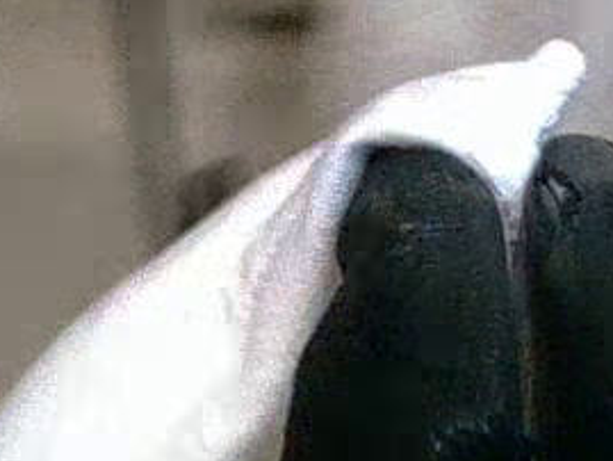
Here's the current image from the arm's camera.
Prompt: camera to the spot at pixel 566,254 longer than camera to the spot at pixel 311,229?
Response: no

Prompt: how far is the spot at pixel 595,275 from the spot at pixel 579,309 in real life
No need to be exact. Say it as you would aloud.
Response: three millimetres

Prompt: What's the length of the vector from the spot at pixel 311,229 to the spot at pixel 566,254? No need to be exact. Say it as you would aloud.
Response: twenty-eight millimetres

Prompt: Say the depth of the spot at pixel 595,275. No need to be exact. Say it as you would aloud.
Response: sixty-eight millimetres

